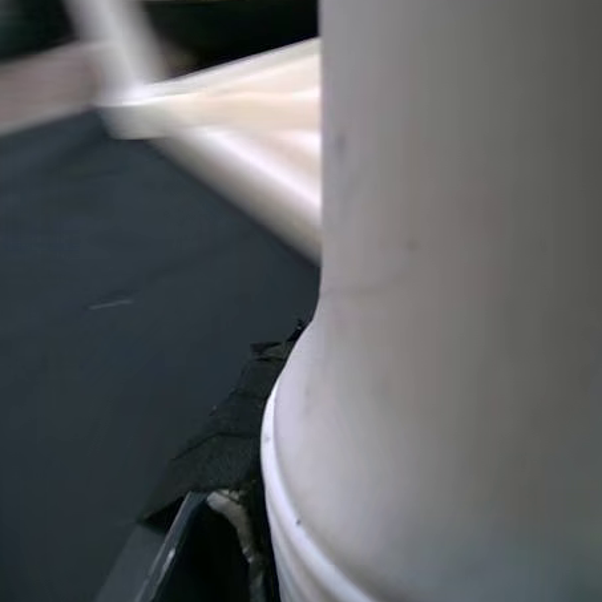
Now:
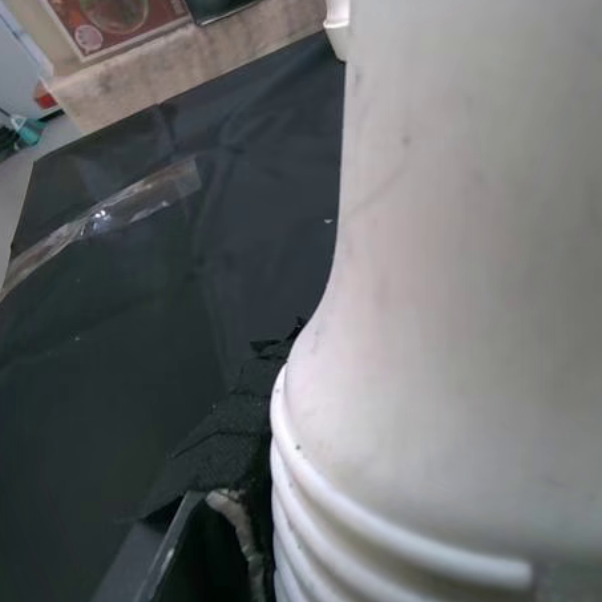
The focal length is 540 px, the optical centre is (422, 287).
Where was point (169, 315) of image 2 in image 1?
out of view
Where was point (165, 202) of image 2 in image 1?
out of view
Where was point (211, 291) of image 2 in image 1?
out of view
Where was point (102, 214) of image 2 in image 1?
out of view
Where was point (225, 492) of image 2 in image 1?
on the gripper
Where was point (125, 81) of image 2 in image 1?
out of view
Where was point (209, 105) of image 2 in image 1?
out of view
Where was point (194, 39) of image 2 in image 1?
out of view
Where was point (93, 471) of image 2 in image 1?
out of view
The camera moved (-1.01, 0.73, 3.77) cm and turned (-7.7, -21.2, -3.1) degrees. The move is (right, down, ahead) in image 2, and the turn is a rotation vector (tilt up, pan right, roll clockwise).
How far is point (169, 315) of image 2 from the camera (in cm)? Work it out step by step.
Same point in image 1: out of view, so can't triangulate
Depth ≈ 31.9 cm
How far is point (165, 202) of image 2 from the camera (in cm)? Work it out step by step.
Same point in image 1: out of view, so can't triangulate
Depth ≈ 42.0 cm
